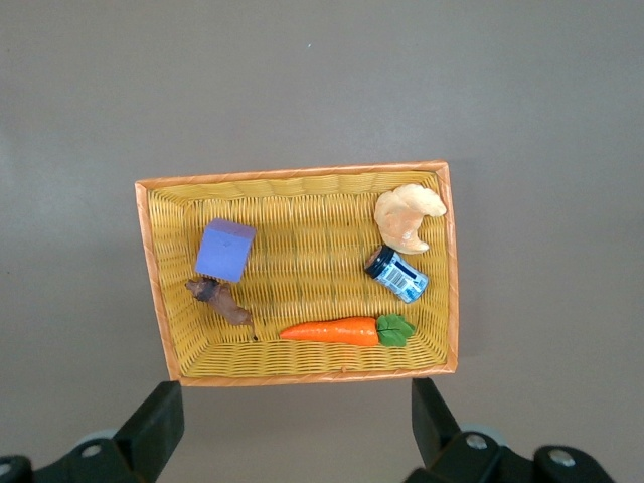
Checking: how far is the yellow tray at column 162, row 303 from my camera right now? A rough figure will do.
Answer: 509 mm.
please estimate depth for pixel column 482, row 204
A rough figure will do.
Answer: 550 mm.
distance the yellow tray at column 162, row 303 and pixel column 482, row 204
A rough figure will do.
Answer: 458 mm.
In three-dimensional space, how far apart are pixel column 175, row 110 and pixel column 247, row 366? A rough figure will do.
Answer: 372 mm.
How much distance separates the camera from pixel column 105, row 422? A rough figure will do.
Answer: 618 mm.
